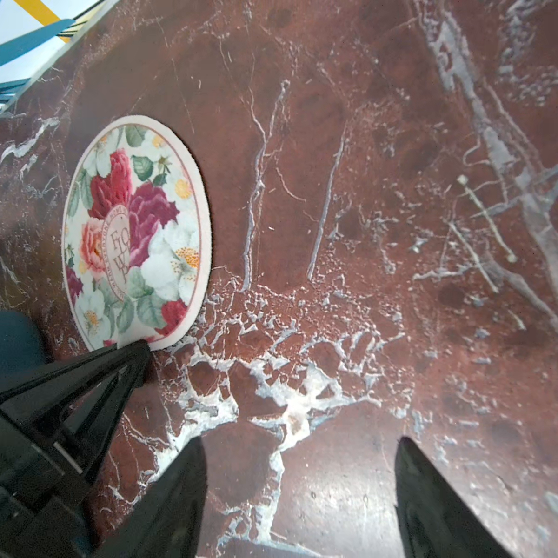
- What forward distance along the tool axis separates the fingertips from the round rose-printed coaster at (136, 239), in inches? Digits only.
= 5.7
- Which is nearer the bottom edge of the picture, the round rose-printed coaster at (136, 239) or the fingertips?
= the fingertips
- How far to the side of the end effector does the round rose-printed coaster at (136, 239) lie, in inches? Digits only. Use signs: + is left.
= 4.5
